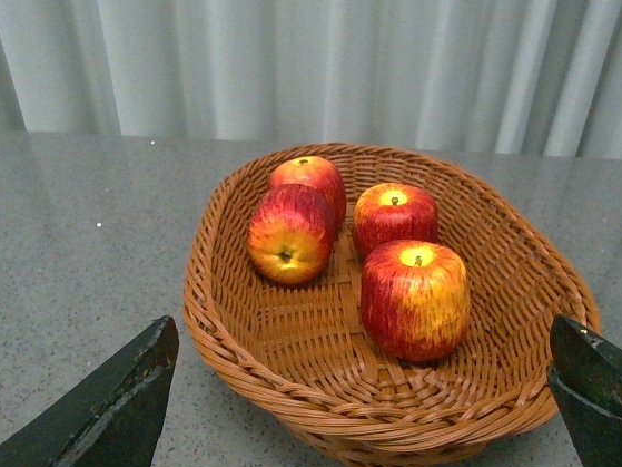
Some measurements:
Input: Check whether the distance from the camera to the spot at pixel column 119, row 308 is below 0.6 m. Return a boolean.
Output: True
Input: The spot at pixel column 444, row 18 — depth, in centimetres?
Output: 57.4
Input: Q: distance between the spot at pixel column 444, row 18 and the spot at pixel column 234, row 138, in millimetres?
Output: 341
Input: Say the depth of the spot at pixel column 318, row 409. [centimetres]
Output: 17.9
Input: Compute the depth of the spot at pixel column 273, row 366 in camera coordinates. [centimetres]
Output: 27.1
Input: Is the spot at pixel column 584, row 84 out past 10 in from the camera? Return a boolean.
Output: True
